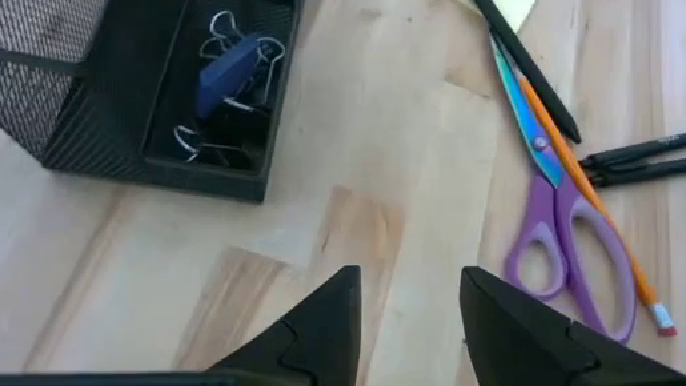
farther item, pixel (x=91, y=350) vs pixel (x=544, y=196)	pixel (x=544, y=196)
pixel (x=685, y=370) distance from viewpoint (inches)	9
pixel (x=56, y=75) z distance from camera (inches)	6
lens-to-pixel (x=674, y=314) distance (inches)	9
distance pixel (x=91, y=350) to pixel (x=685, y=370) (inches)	12
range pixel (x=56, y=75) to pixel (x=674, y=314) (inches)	13
